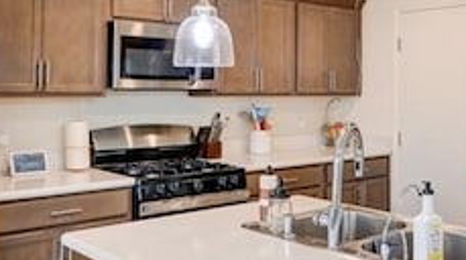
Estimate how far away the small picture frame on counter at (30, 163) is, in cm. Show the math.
Opposite edges: (8, 164), (48, 162)
Actual size ≈ 22.9 cm
Apparent size = √((48 − 8)² + (164 − 162)²) = 40 px
Focal length ≈ 620 px
Depth = focal length × actual size / apparent size = 620 × 22.9 / 40 = 354.9 cm
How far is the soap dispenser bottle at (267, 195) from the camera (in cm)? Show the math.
Opposite edges: (270, 166), (265, 225)
Actual size ≈ 23.8 cm
Apparent size = √((270 − 265)² + (225 − 166)²) = 59 px
Depth = focal length × actual size / apparent size = 620 × 23.8 / 59 = 250.1 cm
